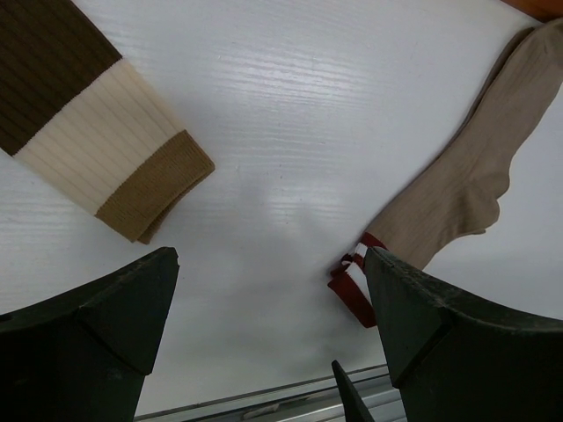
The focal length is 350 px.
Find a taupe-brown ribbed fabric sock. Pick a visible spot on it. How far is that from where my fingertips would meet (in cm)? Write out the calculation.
Where the fingertips would meet: pixel (270, 253), depth ≈ 14.9 cm
Taupe-brown ribbed fabric sock: pixel (84, 122), depth ≈ 18.0 cm
Ahead = object depth − fingertip depth = 18.0 − 14.9 = 3.1 cm
Right of the fingertips ≈ -9.9 cm
Down from the fingertips ≈ -6.5 cm
Total distance = √(ahead² + right² + down²) = √(3.1² + (-9.9)² + (-6.5)²) = 12.2 cm
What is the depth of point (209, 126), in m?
0.21
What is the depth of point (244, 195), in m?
0.23
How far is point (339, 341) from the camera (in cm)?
31.4
